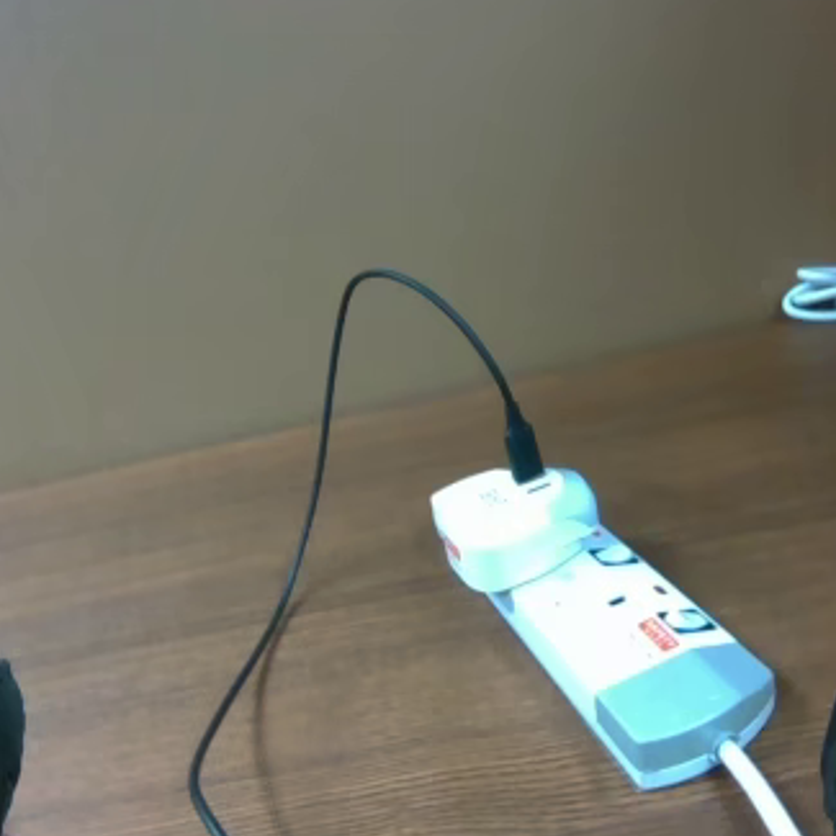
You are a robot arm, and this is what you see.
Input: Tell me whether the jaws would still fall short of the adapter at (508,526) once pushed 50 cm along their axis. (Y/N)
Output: N.
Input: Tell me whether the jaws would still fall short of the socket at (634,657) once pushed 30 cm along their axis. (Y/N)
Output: N.
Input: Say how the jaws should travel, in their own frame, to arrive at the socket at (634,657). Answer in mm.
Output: In gripper coordinates, the offset from the fingertips to the socket at (634,657) is 79 mm to the right, 146 mm down and 177 mm forward.
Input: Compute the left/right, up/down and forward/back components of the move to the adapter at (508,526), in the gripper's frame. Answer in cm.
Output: You'd move 3.5 cm to the right, 12.6 cm down and 23.9 cm forward.
